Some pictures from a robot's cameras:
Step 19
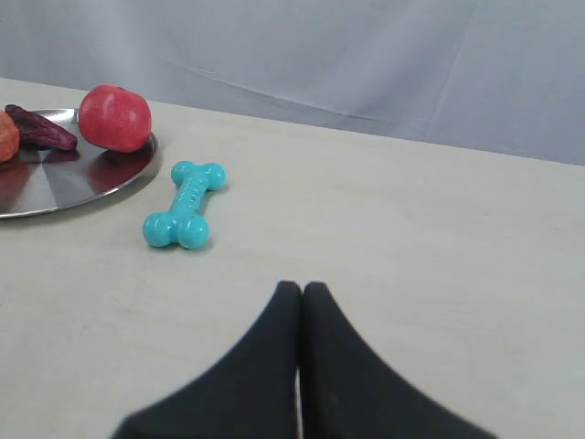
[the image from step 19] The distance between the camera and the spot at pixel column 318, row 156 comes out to 23.8 inches.
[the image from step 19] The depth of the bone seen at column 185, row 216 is 16.5 inches.
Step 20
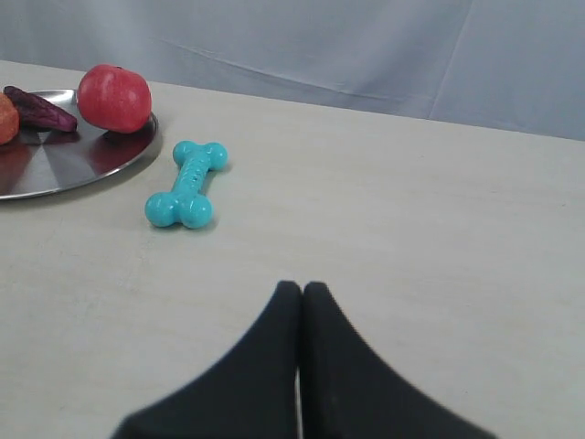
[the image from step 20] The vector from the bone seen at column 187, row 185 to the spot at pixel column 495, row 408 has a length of 12.2 inches.
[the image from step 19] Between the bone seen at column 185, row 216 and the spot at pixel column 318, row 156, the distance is 9.5 inches.
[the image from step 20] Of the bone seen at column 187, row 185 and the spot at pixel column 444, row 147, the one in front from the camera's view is the bone seen at column 187, row 185.
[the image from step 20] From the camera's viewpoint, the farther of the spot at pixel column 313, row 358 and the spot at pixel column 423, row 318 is the spot at pixel column 423, row 318.
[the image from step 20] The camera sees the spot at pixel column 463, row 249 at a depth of 16.6 inches.
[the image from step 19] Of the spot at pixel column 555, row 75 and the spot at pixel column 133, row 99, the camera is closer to the spot at pixel column 133, row 99.
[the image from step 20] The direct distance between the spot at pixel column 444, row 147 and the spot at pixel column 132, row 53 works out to 32.3 inches.
